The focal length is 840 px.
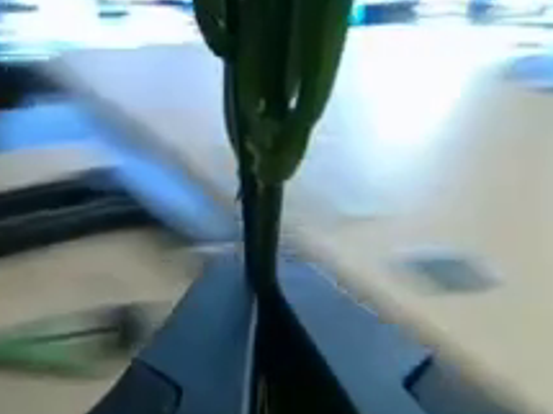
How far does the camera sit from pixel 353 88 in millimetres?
1286

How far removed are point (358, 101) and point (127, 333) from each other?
2.321 ft

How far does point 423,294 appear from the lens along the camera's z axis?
0.761 m

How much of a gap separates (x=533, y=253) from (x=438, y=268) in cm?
12.4

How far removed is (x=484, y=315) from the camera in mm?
747

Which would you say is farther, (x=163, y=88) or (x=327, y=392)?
(x=163, y=88)

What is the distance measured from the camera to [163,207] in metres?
0.789

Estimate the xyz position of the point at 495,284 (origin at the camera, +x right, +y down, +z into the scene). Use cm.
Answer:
(19.9, 7.0, 80.4)

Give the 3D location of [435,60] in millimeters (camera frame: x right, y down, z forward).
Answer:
(285, -268, 1541)

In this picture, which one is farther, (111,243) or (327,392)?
(111,243)

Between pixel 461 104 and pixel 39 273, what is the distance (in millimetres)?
819

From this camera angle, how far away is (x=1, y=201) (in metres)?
0.726

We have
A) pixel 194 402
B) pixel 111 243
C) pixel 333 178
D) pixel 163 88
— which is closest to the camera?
pixel 194 402

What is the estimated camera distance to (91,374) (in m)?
0.571

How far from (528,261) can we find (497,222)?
8.1 cm

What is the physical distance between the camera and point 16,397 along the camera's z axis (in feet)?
1.777

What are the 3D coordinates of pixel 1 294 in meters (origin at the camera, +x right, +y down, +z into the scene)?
(-0.214, 0.068, 0.634)

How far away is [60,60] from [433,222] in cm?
60.3

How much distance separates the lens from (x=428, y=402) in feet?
0.231

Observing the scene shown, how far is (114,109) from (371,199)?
0.348 metres

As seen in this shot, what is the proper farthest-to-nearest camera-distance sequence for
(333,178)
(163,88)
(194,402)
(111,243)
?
(163,88)
(333,178)
(111,243)
(194,402)

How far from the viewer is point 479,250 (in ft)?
2.821
